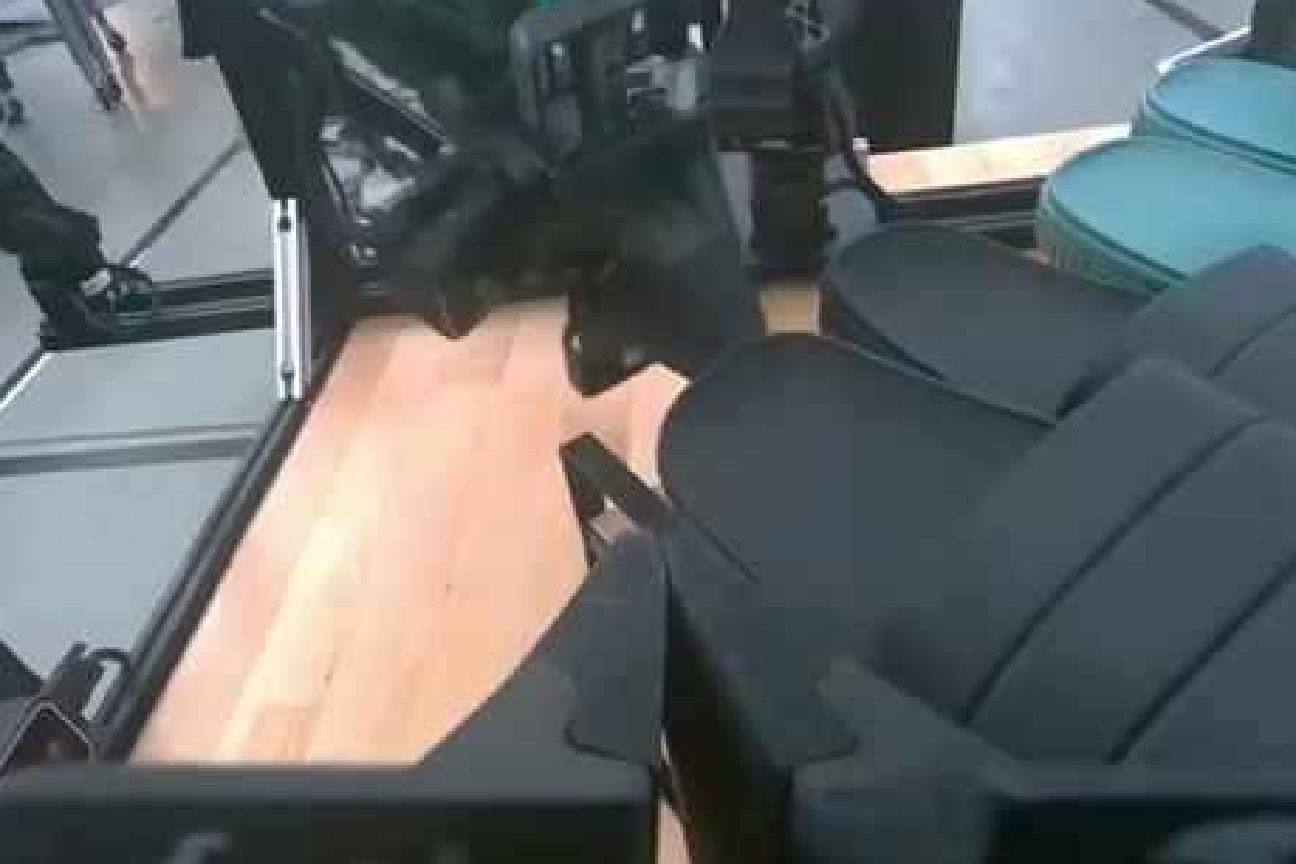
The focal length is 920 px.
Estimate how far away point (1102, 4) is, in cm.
341.3
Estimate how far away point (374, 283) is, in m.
0.755
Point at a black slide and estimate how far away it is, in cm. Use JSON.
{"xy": [1017, 328], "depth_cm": 29.0}
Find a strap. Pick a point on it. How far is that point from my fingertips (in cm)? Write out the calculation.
Where the fingertips would meet: at (668, 589), depth ≈ 10.9 cm
Strap: at (1130, 540), depth ≈ 16.5 cm
Ahead = object depth - fingertip depth = 16.5 - 10.9 = 5.6 cm
Right of the fingertips ≈ 8.9 cm
Down from the fingertips ≈ 0.1 cm
Straight-line distance = √(ahead² + right² + down²) = √(5.6² + 8.9² + 0.1²) = 10.5 cm
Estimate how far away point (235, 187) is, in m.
3.648
